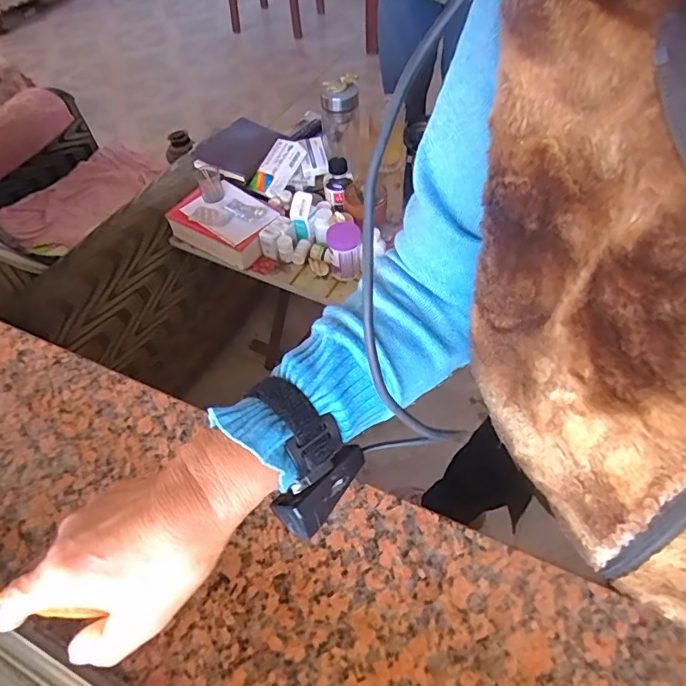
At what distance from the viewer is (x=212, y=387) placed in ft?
4.62

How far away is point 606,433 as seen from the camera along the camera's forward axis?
240 millimetres

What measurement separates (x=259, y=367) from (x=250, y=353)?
1.95 inches

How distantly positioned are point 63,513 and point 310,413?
0.930 ft

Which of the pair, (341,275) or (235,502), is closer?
(235,502)

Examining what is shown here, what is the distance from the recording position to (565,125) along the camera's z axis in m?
0.20

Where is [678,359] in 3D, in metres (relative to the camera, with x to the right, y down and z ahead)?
(0.121, 0.006, 0.182)

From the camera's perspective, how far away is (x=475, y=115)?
257 millimetres

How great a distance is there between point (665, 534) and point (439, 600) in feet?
0.65

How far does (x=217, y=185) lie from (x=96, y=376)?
0.65m

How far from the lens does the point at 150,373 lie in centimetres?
122.8

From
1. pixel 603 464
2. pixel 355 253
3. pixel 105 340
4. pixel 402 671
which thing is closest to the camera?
pixel 603 464

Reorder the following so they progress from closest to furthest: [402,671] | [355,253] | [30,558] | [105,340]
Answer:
[402,671]
[30,558]
[355,253]
[105,340]

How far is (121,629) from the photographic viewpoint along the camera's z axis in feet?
0.88

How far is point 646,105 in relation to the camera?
0.18 m

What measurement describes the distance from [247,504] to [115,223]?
93.9 centimetres

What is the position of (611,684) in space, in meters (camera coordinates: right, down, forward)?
(0.184, 0.235, 0.346)

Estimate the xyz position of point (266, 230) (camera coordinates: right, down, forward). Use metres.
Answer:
(-0.150, -0.221, 0.992)

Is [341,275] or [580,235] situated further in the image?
[341,275]

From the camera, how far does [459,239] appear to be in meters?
0.28

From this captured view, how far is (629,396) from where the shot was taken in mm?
211

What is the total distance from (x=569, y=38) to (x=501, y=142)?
4.2 cm
